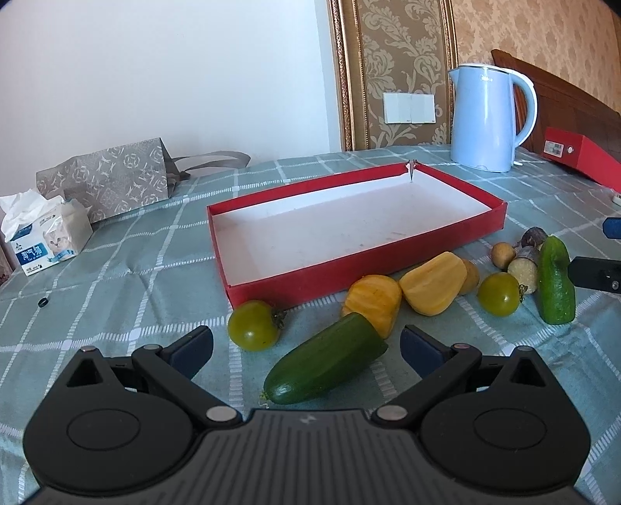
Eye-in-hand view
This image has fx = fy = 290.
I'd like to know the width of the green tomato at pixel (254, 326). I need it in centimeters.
~3.5 centimeters.
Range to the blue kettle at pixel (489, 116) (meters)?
~0.461 meters.
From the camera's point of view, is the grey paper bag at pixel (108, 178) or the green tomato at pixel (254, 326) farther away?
The grey paper bag.
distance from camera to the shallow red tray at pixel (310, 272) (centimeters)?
~21.0 centimeters.
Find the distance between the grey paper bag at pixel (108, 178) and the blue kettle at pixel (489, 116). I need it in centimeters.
~75.8 centimeters.
